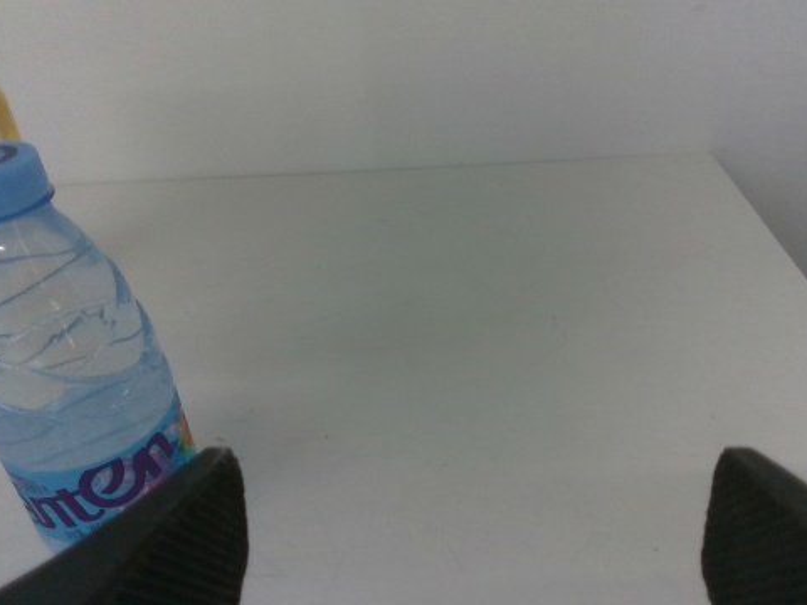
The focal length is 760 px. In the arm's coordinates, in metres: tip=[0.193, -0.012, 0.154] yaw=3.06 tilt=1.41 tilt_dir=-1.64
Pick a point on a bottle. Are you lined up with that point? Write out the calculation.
Bottle: pixel (68, 370)
Where the gripper would land if lowered straight down: below the image
Offset right in the image ≈ -0.129 m
Offset up in the image ≈ 0.117 m
Image right, in the arm's axes = (cos(yaw), sin(yaw)) = (cos(3.06), sin(3.06)) = (-0.997, 0.082)
Image up, in the arm's axes = (-sin(yaw), cos(yaw)) = (-0.082, -0.997)
Move = offset right × image right + offset up × image up = -0.129 × (-0.997, 0.082) + 0.117 × (-0.082, -0.997) = (0.119, -0.127) m
Goal = tip + move = (0.193, -0.012) + (0.119, -0.127) = (0.312, -0.139) m
Length of the move = √(0.119² + (-0.127)²) = 0.174 m
Lined up (within 0.02 m)? 0.174 ≥ 0.02, so no
